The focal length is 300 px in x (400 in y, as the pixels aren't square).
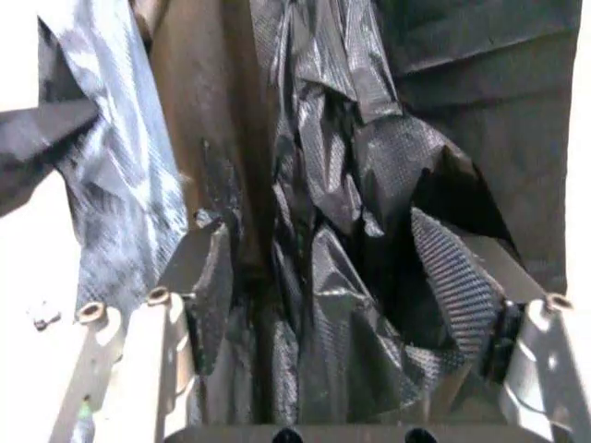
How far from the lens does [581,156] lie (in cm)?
20.3

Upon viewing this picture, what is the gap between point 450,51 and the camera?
177 millimetres

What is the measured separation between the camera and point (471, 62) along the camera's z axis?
177 millimetres

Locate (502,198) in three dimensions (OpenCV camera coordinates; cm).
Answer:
(14.1, -1.3, 19.9)

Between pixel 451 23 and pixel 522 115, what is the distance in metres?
0.063

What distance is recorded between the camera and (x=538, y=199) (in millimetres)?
199

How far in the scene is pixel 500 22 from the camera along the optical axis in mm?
167

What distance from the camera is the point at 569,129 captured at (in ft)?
0.651

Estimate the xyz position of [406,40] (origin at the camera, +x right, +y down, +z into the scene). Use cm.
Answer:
(7.0, -8.4, 18.0)

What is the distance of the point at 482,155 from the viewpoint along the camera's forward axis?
7.57 inches

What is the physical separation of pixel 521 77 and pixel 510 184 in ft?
0.167

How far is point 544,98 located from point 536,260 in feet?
0.278

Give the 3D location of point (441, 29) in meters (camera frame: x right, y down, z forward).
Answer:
(0.088, -0.086, 0.175)

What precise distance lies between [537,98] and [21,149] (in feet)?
0.861

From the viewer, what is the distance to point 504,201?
19.9 centimetres

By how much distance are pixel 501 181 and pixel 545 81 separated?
4.8 centimetres

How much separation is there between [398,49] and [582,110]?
0.128m

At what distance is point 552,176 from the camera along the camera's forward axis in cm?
19.5
